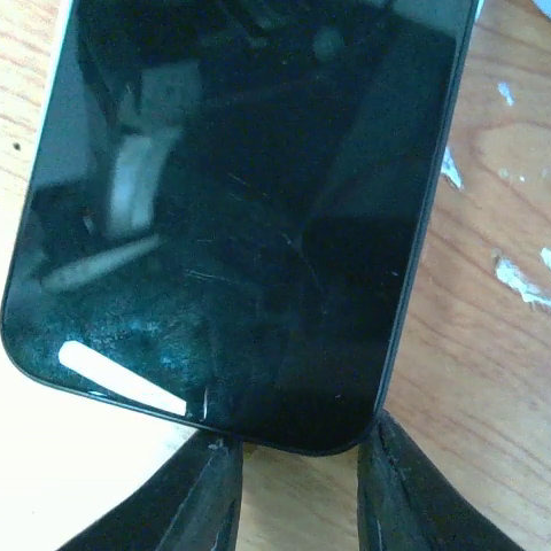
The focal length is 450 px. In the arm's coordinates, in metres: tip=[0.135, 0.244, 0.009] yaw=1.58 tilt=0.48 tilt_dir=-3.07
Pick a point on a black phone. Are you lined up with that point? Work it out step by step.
Black phone: at (238, 163)
Spot straight below the gripper: (304, 426)
Gap right in the image ≈ -0.011 m
Gap up in the image ≈ 0.053 m
Image right, in the arm's axes = (cos(yaw), sin(yaw)) = (cos(1.58), sin(1.58)) = (-0.009, 1.000)
Image up, in the arm's axes = (-sin(yaw), cos(yaw)) = (-1.000, -0.009)
Move = gap right × image right + gap up × image up = -0.011 × (-0.009, 1.000) + 0.053 × (-1.000, -0.009) = (-0.053, -0.011) m
New position = tip + move = (0.135, 0.244) + (-0.053, -0.011) = (0.082, 0.233) m
Length of the move = √((-0.053)² + (-0.011)²) = 0.054 m
Lined up (within 0.02 m)? 0.054 ≥ 0.02, so no
